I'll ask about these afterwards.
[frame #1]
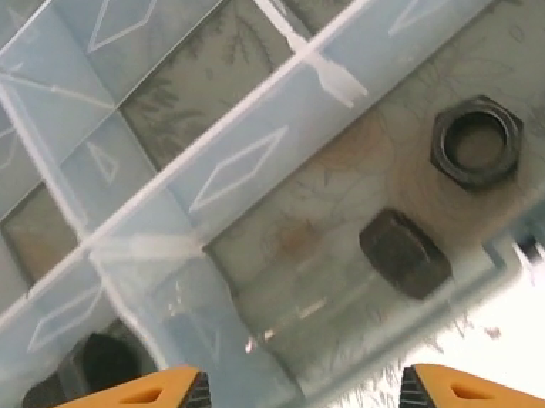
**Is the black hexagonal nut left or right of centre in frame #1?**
right

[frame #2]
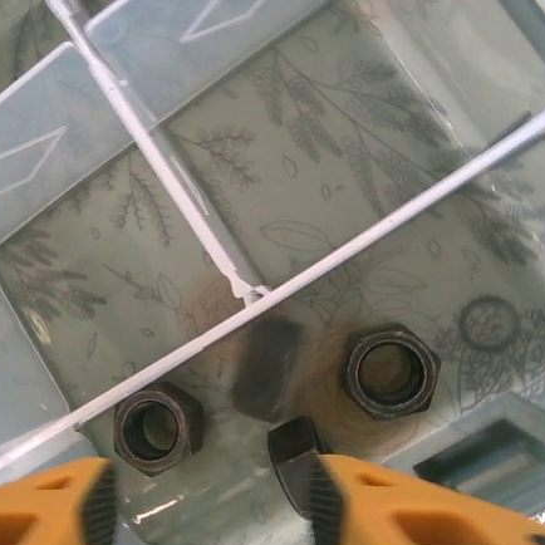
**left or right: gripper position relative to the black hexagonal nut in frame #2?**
right

